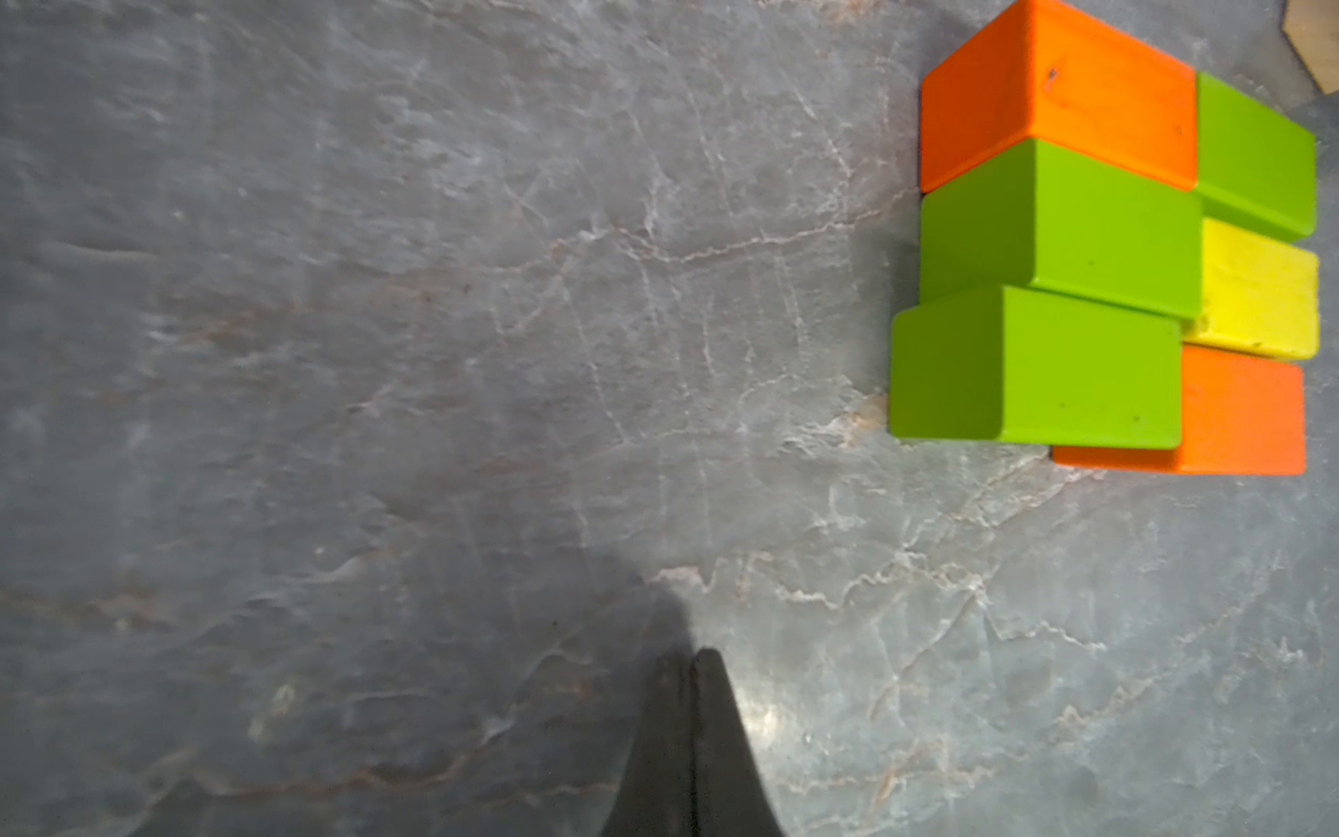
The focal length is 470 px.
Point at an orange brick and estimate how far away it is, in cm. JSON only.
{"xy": [1053, 77], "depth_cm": 9.9}
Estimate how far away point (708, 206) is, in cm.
10.4
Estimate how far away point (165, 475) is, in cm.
7.3
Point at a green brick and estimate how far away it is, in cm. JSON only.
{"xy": [1015, 364], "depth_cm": 9.3}
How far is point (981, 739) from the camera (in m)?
0.127
